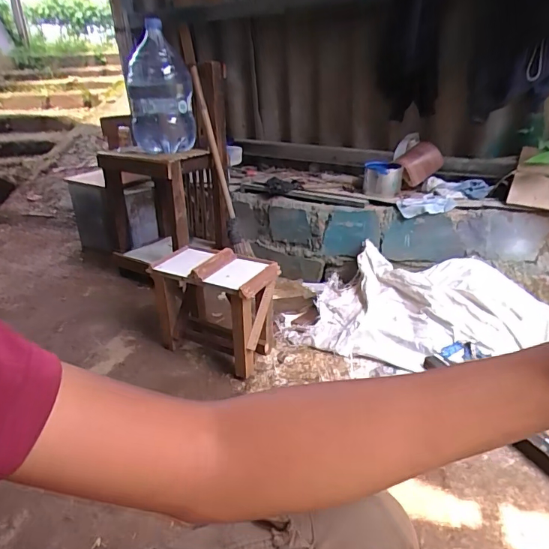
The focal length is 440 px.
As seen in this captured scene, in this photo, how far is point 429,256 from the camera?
1661 mm

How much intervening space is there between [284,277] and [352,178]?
1.872 ft

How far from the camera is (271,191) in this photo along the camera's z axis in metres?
1.87

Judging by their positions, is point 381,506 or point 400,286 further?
point 400,286

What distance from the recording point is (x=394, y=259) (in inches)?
67.52

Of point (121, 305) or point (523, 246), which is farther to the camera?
point (121, 305)

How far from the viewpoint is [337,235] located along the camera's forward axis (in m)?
1.73

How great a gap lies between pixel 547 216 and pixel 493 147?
1.322ft

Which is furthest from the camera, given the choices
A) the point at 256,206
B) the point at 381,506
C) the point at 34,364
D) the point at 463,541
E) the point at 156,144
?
the point at 256,206

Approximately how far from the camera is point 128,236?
80.32 inches

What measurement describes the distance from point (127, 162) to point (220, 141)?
1.234 ft

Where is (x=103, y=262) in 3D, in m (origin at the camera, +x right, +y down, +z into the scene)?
(-0.812, -0.055, 2.090)

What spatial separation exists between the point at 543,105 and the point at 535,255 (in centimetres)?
52.0

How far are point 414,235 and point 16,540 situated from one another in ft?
4.80

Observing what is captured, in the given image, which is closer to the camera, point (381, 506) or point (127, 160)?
point (381, 506)

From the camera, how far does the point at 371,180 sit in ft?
5.76

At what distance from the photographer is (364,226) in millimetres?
1677

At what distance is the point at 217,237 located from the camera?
2.10 m

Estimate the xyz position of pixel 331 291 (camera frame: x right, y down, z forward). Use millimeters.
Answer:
(208, 62, 1620)

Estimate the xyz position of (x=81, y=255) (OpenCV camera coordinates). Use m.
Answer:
(-0.978, -0.097, 2.232)

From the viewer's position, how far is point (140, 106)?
1.66 m

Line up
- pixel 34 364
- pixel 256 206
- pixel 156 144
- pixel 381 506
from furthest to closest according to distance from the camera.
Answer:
1. pixel 256 206
2. pixel 156 144
3. pixel 381 506
4. pixel 34 364

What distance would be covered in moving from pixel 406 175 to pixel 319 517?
1625 mm
